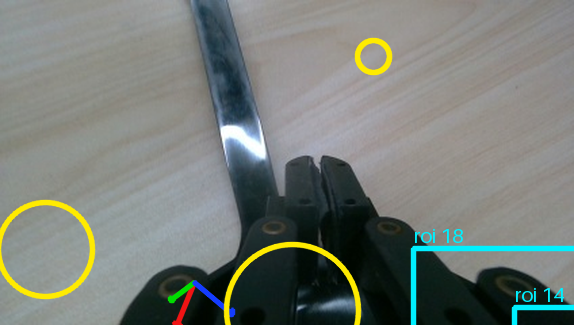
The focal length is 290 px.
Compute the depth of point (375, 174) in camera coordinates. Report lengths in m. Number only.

0.131

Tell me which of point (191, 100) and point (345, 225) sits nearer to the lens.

point (345, 225)

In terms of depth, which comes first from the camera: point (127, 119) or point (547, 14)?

point (127, 119)

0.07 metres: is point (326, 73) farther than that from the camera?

yes

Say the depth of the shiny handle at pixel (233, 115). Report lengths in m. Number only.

0.112

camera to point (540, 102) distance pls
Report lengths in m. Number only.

0.153

